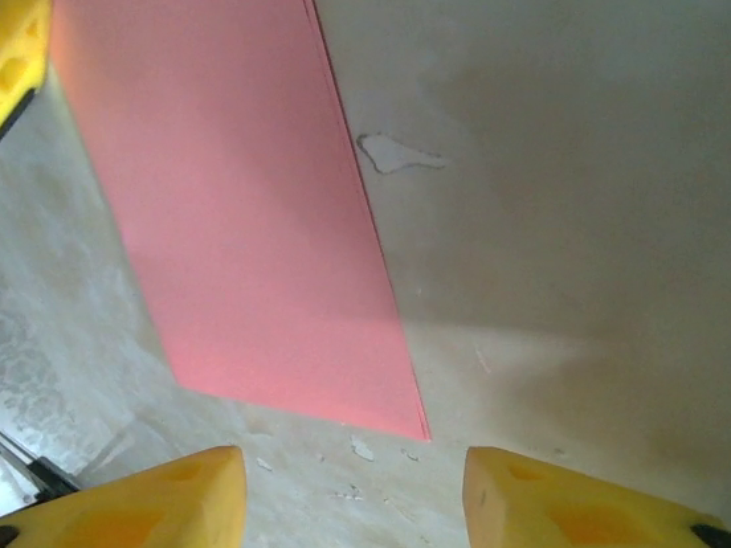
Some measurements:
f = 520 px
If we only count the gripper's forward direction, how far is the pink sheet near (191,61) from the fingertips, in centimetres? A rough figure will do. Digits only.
5
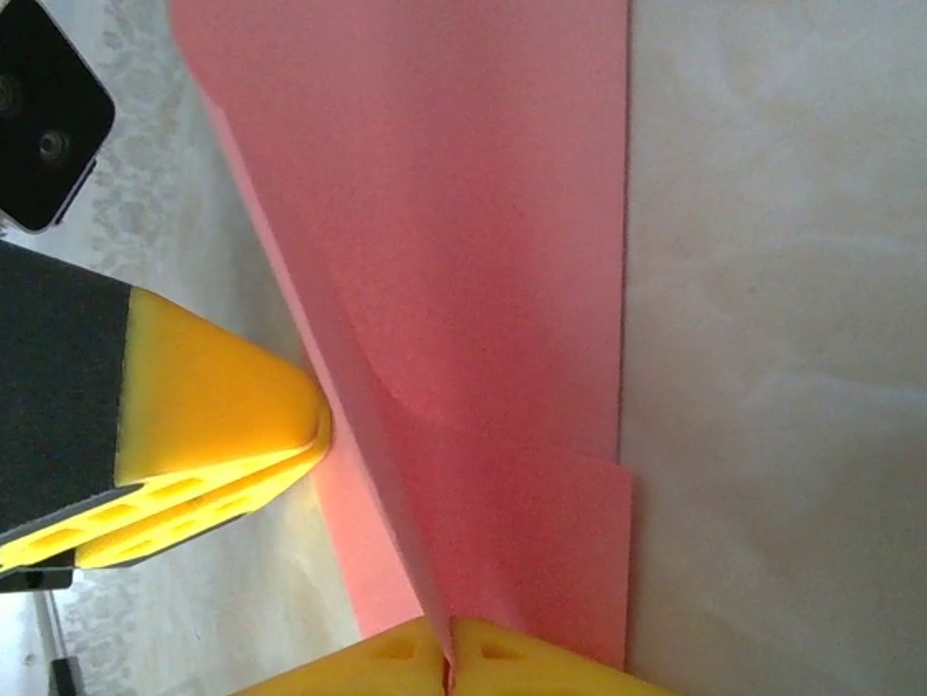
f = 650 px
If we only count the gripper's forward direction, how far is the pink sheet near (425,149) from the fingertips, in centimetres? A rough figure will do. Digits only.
5
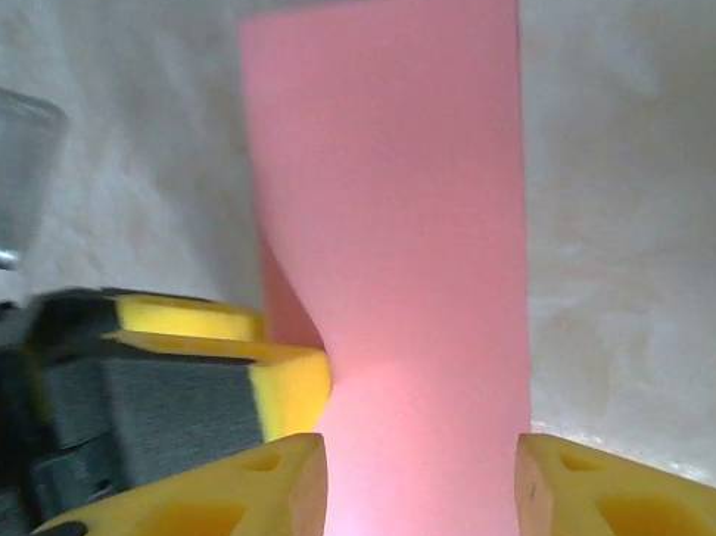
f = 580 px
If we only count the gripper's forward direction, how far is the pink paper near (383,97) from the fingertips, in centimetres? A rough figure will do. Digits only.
10
